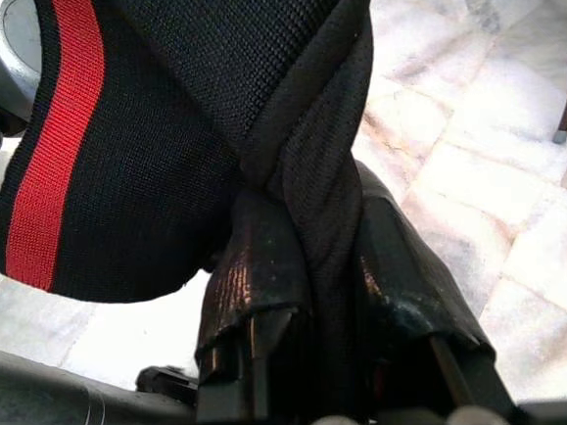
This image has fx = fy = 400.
The Euclidean distance from the surface at (331,49) to the surface at (195,136) measures 40 millimetres.
The camera sees the surface at (195,136) at a depth of 89 millimetres.
The distance from the camera to the surface at (93,210) is 95 millimetres.
The surface at (269,98) lies at roughly 61 millimetres from the camera.
Of the surface at (331,49) and the surface at (393,104), the one sitting further away is the surface at (393,104).
The distance between the lens and the surface at (494,371) is 73 millimetres.
